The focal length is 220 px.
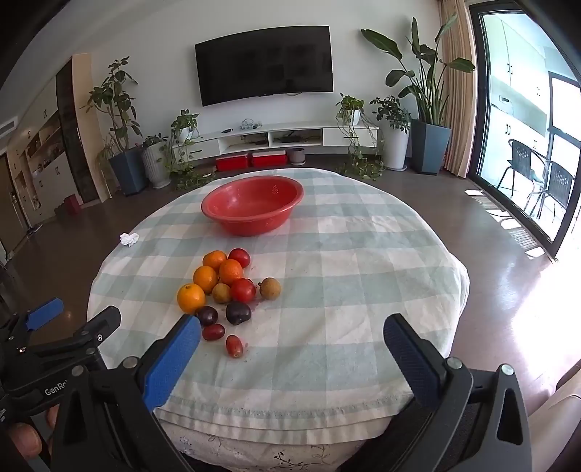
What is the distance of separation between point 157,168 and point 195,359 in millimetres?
2413

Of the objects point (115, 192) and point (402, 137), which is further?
point (115, 192)

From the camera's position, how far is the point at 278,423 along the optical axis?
0.159m

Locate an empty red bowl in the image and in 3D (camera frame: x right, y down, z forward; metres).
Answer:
(252, 203), at (-0.085, -0.108, 0.486)

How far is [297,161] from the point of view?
6.943 feet

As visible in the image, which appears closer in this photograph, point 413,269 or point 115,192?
point 413,269

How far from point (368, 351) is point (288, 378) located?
91mm

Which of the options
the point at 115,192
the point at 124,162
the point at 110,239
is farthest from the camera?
the point at 115,192

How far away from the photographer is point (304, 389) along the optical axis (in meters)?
0.188

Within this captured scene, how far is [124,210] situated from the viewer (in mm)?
1834

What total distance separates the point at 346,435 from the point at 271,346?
0.128 metres

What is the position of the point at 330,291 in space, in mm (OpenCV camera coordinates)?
(52, 52, 288)

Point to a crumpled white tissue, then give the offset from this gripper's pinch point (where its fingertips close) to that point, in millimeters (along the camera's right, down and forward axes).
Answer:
(129,239), offset (-360, -66, 270)

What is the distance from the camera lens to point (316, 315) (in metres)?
0.259

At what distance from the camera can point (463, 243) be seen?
109.4 cm

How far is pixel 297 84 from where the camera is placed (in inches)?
68.03

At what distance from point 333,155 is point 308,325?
236.0 cm

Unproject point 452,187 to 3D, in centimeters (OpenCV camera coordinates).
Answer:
(156.7, -62.6, 168.4)

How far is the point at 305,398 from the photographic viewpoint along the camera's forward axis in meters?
0.179
